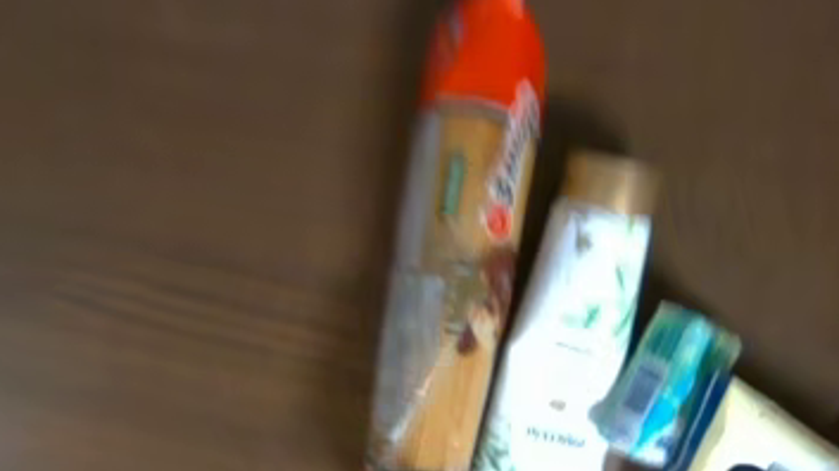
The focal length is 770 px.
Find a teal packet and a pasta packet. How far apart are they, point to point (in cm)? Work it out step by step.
Teal packet: pixel (688, 350), depth ≈ 37.2 cm
Pasta packet: pixel (483, 91), depth ≈ 36.5 cm
Gap across the image ≈ 15.9 cm
Depth gap = 37.2 - 36.5 = 0.7 cm
Total distance = sqrt(gap across the image^2 + depth gap^2) = sqrt(15.9^2 + 0.7^2) = 15.9 cm
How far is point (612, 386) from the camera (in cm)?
39.0
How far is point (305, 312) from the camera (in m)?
0.432
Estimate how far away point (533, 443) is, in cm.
39.9
